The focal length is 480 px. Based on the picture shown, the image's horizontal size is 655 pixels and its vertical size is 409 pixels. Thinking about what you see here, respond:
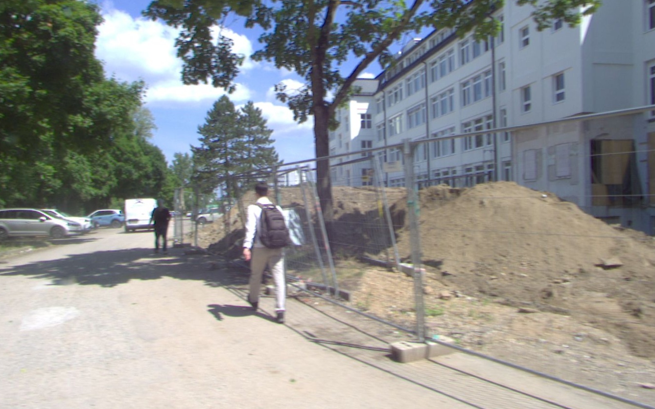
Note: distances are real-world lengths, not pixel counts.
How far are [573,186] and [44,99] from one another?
27.6 metres

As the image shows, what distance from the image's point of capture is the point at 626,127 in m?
28.9

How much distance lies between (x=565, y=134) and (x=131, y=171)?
1693 inches

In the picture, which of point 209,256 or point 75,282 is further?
point 209,256

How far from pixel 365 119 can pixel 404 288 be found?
66055 millimetres

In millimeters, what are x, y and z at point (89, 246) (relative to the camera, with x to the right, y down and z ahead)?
(-8975, 1506, 17743)

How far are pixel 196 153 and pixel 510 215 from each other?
67.6 meters

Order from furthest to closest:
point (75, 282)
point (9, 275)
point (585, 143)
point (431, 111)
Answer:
point (431, 111) > point (585, 143) > point (9, 275) > point (75, 282)

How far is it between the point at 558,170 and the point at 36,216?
30.9 meters

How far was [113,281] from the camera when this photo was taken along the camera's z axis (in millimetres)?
9127

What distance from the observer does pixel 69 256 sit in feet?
45.1

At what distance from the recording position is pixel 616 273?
944 cm

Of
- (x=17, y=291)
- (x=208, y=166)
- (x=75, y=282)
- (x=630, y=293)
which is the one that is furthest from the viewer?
(x=208, y=166)

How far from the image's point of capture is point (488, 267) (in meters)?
9.58

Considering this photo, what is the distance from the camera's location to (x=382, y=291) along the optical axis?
24.0ft

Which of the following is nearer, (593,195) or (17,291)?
(17,291)

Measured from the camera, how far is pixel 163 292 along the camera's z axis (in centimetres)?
798

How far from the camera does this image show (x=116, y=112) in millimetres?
18200

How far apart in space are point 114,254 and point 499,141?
116 feet

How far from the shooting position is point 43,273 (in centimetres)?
1034

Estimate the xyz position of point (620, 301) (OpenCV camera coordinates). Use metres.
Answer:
(4.29, 1.36, 7.20)

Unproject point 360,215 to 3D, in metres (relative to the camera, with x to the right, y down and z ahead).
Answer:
(0.94, 0.32, 13.82)
